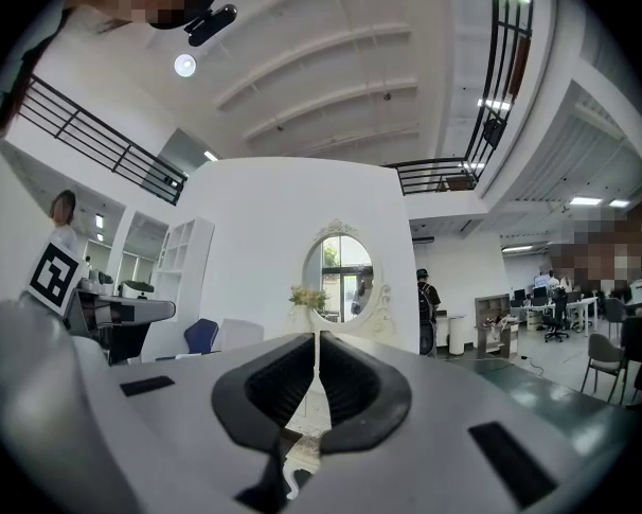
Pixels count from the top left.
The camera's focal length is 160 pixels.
Q1. How much farther off is the spot at pixel (325,130) than the spot at pixel (443,342)?
A1. 1.5 m

Q2. Quick sanity check: the spot at pixel (225,119) more than 1 m out from the camera? Answer yes or no.
A2. yes

Q3. Please tell me the depth of the spot at pixel (320,257) as seen from the camera.
A3. 1.1 m

Q4. Camera-to-spot at pixel (343,123) range?
A4. 3.8 m

Q5. How far does the spot at pixel (217,302) lie from the point of view of this shot?
A5. 1.3 m

Q6. Find the depth of the spot at pixel (201,237).
A6. 1.5 m

